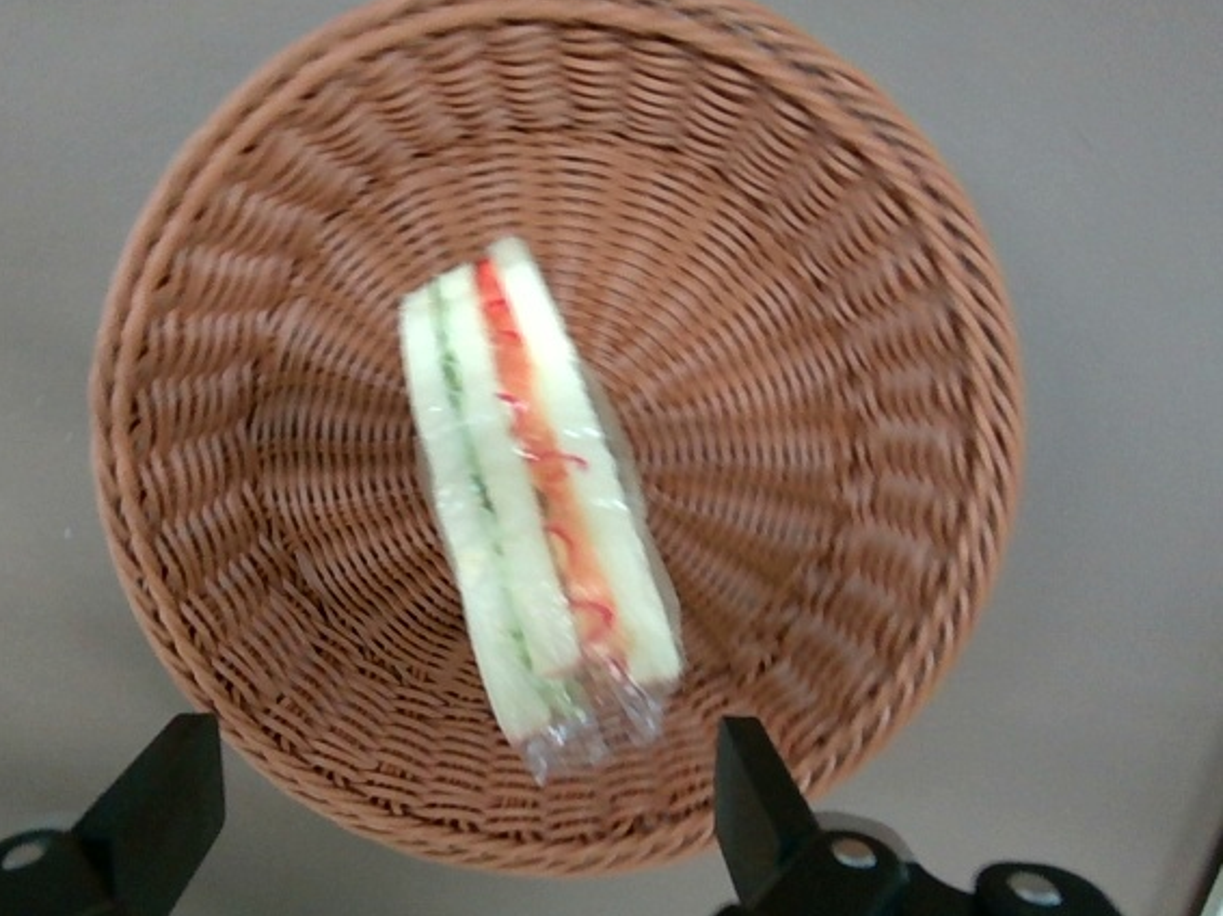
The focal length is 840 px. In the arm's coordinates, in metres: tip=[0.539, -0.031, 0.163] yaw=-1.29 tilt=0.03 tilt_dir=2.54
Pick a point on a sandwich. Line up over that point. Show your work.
Sandwich: at (532, 515)
Spot straight below the gripper: (491, 638)
Offset right in the image: about 0.010 m
Offset up in the image: about 0.027 m
Image right, in the arm's axes = (cos(yaw), sin(yaw)) = (cos(-1.29), sin(-1.29)) = (0.277, -0.961)
Image up, in the arm's axes = (-sin(yaw), cos(yaw)) = (0.961, 0.277)
Move = offset right * image right + offset up * image up = 0.010 * (0.277, -0.961) + 0.027 * (0.961, 0.277) = (0.029, -0.002) m
New position = tip + move = (0.539, -0.031) + (0.029, -0.002) = (0.568, -0.033) m
Distance to move = sqrt(0.029^2 + (-0.002)^2) = 0.029 m
Lined up to begin with (within 0.02 m)? 0.029 >= 0.02, so no
